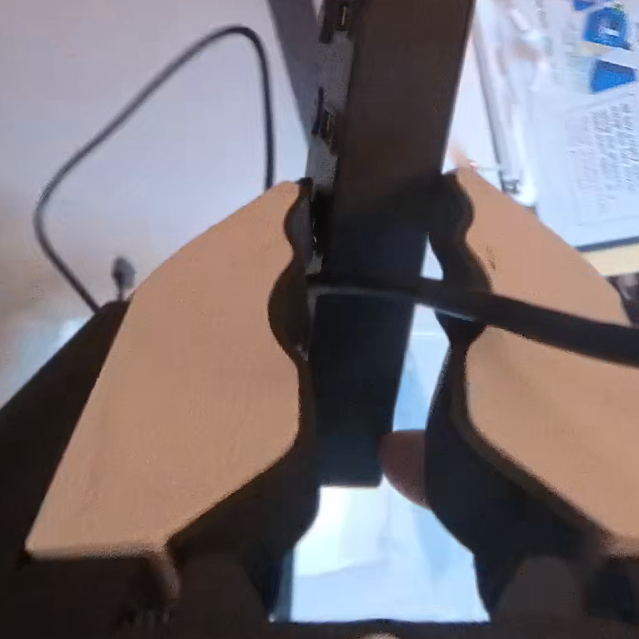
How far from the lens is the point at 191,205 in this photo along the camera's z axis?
1.640ft

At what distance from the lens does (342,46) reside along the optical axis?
0.386ft

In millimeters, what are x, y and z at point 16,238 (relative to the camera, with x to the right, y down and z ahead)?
(-202, -59, 446)

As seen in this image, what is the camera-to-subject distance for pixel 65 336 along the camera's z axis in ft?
1.515

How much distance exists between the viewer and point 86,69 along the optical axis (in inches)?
18.22

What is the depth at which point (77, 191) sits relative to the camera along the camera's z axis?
0.463 metres

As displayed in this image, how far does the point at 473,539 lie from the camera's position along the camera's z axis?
3.04 inches

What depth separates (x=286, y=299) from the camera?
0.099 m

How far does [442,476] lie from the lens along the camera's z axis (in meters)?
0.081

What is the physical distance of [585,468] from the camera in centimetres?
7.0
